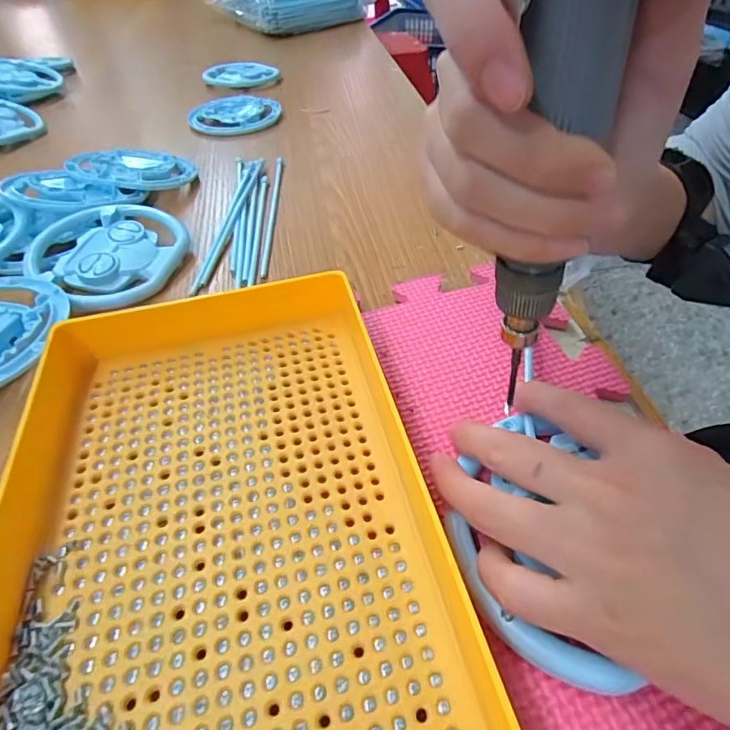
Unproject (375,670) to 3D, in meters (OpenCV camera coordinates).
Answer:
(0.004, 0.094, 0.176)

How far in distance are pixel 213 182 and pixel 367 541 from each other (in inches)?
14.94

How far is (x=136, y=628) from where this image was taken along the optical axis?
0.188 m

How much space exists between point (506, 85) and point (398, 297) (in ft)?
0.693

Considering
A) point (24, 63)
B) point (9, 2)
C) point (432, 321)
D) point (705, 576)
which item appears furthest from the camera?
point (9, 2)

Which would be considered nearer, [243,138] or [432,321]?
[432,321]

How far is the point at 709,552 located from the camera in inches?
5.68

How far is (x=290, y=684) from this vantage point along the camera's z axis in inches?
6.87

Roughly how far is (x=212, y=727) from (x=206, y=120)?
56.8 centimetres

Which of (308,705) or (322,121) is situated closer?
(308,705)

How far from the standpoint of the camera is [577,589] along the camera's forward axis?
165 mm

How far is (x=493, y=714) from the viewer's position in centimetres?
16.6

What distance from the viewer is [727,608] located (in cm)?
13.9

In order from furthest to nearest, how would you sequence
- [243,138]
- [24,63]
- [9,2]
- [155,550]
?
[9,2]
[24,63]
[243,138]
[155,550]

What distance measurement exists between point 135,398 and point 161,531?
7.5cm

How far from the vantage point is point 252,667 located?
0.178m

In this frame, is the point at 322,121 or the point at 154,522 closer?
the point at 154,522

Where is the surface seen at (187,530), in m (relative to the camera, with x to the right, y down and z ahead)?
(-0.068, 0.061, 0.210)

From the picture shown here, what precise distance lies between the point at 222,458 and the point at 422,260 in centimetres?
20.3

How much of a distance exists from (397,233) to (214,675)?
301 millimetres

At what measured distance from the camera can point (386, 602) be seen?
189mm

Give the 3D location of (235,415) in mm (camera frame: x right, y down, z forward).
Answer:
(-60, 21, 246)

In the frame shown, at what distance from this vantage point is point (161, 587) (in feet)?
0.643
